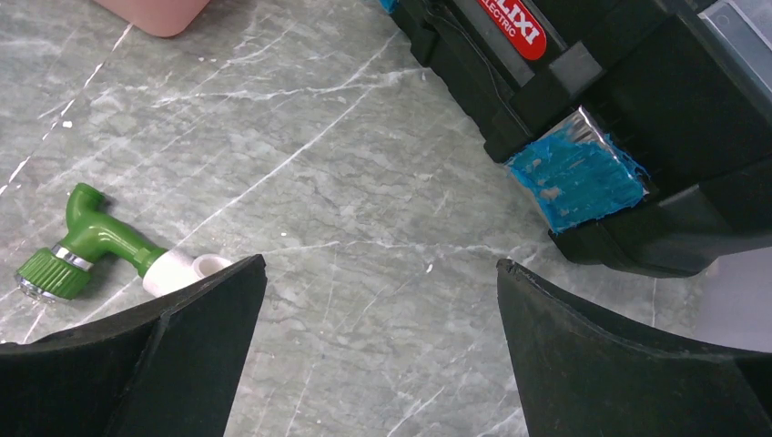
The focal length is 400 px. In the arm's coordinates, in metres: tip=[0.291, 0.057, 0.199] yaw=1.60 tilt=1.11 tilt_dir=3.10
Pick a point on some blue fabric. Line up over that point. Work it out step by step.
Blue fabric: pixel (583, 182)
Where the gripper would land: (355, 291)
Offset right in the image ≈ 0.142 m
Offset up in the image ≈ 0.066 m
Image right, in the arm's axes = (cos(yaw), sin(yaw)) = (cos(1.60), sin(1.60)) = (-0.029, 1.000)
Image up, in the arm's axes = (-sin(yaw), cos(yaw)) = (-1.000, -0.029)
Move = offset right · image right + offset up · image up = 0.142 · (-0.029, 1.000) + 0.066 · (-1.000, -0.029) = (-0.070, 0.140) m
Goal = tip + move = (0.291, 0.057) + (-0.070, 0.140) = (0.221, 0.197) m
Length of the move = √((-0.070)² + 0.140²) = 0.157 m
Lined up before moving (within 0.02 m)? 0.157 ≥ 0.02, so no
